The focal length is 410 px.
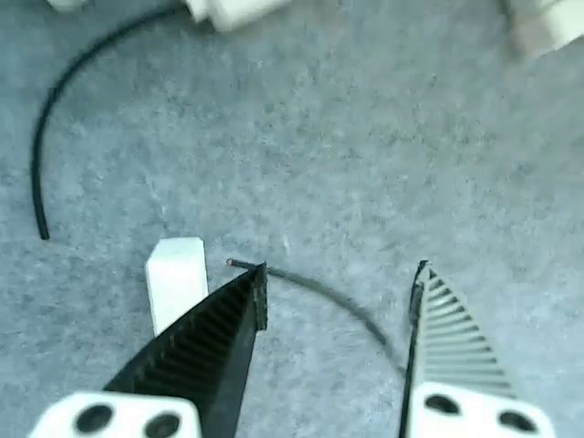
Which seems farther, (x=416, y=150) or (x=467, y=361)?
(x=416, y=150)

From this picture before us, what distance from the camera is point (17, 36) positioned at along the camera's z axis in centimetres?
16.5

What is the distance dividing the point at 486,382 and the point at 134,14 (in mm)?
181

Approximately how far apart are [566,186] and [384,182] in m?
0.11

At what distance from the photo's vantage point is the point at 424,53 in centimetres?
20.1

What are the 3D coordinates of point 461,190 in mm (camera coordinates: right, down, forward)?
(88, -15, 215)

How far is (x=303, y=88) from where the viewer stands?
19.2 centimetres

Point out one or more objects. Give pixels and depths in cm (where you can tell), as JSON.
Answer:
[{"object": "thin black cable", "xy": [330, 294]}, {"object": "loose white plug", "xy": [175, 278], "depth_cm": 15.9}, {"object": "grey carpet", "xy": [365, 155], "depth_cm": 20.2}]

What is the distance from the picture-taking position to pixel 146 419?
0.07 meters

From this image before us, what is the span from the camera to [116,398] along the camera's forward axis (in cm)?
7.5

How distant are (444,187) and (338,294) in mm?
78

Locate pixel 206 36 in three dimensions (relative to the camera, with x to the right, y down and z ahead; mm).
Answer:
(-37, -79, 180)

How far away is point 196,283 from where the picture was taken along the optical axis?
160 mm

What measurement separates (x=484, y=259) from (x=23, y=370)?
0.764 feet

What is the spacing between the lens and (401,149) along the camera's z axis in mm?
205

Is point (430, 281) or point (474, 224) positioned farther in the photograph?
point (474, 224)

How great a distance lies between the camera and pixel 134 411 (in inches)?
2.82

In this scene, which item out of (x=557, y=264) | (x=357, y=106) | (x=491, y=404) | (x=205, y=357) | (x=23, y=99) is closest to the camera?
(x=491, y=404)
